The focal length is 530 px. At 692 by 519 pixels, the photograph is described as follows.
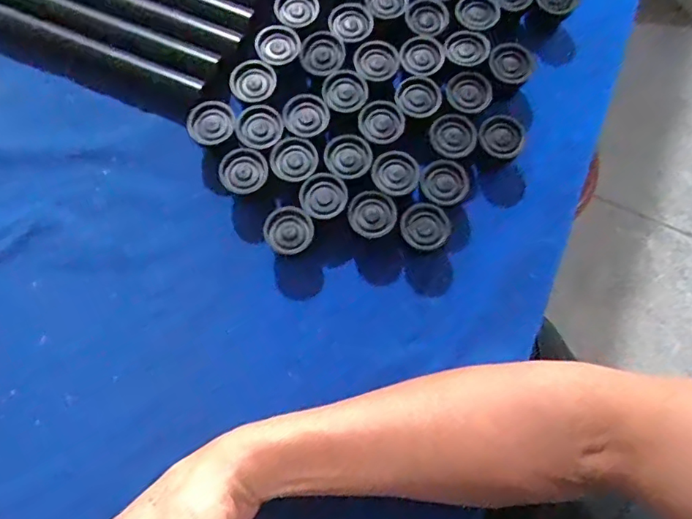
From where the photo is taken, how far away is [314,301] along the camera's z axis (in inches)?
15.79

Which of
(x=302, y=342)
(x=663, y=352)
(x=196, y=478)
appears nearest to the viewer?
(x=196, y=478)

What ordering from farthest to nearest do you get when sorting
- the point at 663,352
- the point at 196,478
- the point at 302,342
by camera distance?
1. the point at 663,352
2. the point at 302,342
3. the point at 196,478

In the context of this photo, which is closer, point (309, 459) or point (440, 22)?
point (309, 459)

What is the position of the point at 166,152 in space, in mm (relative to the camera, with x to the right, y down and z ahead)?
(-144, -86, 426)

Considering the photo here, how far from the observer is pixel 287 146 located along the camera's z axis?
39.7cm

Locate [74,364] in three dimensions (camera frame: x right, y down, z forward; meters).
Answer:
(-0.199, 0.077, 0.391)

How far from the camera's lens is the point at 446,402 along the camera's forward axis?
0.329m

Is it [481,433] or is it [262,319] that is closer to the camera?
[481,433]

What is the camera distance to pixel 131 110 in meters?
0.430

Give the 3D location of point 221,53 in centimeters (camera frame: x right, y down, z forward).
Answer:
(-9.7, -16.1, 41.7)

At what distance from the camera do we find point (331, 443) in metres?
0.324

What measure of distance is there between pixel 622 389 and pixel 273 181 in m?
0.265

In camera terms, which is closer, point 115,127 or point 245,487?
point 245,487

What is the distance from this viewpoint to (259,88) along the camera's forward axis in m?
0.409

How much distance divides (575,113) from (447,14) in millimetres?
125

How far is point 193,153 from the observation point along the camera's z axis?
424 millimetres

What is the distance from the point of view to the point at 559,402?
317mm

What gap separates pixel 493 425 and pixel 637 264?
100.4cm

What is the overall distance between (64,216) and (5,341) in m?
0.101

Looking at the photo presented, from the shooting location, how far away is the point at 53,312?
15.61 inches

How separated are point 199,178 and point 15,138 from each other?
0.152 meters

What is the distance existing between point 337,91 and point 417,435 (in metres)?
0.254
